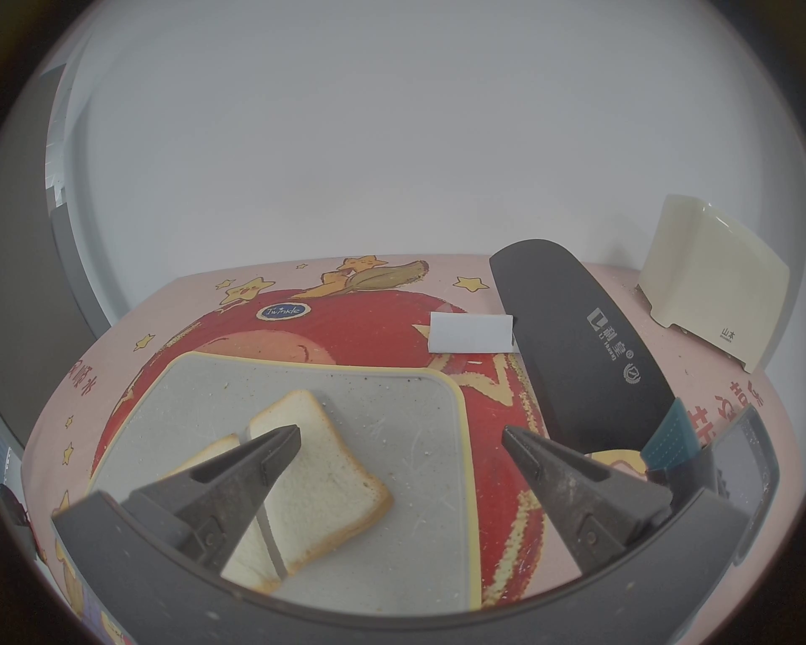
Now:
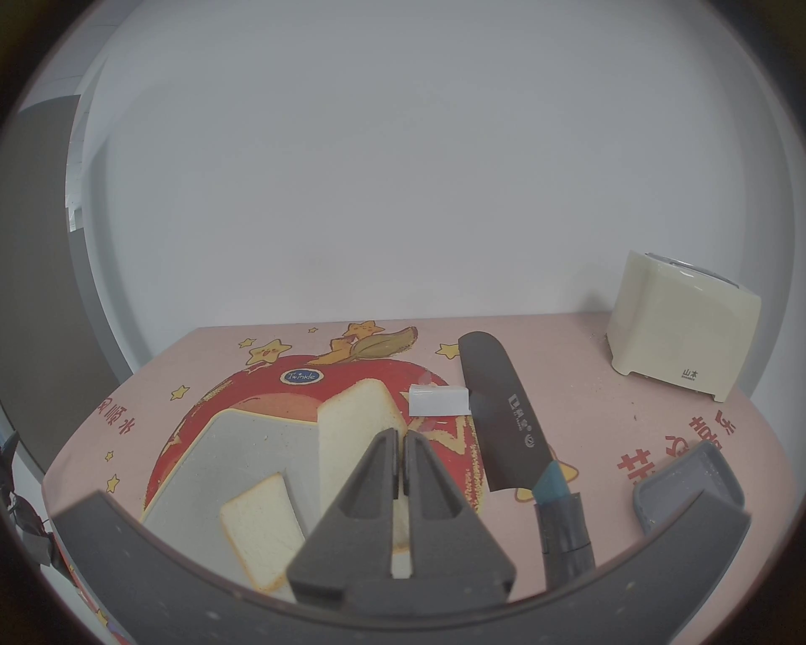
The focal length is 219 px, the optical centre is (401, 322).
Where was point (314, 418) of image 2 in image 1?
[293, 358]
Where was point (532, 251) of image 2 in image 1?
[560, 186]
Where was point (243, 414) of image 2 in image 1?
[205, 357]
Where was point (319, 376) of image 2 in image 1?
[304, 309]
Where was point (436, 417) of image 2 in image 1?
[466, 355]
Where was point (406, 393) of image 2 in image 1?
[421, 326]
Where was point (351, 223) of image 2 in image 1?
[351, 137]
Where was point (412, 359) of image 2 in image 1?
[425, 291]
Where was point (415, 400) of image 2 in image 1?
[436, 332]
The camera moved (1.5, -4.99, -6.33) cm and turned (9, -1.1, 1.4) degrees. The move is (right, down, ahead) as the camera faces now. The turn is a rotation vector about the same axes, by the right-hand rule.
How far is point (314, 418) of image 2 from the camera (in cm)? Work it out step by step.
Same point in image 1: (293, 358)
Lens distortion: too large to triangulate
Estimated depth ≈ 21.7 cm
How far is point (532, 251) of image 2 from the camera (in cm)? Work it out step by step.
Same point in image 1: (560, 186)
Lens distortion: too large to triangulate
Estimated depth ≈ 35.9 cm
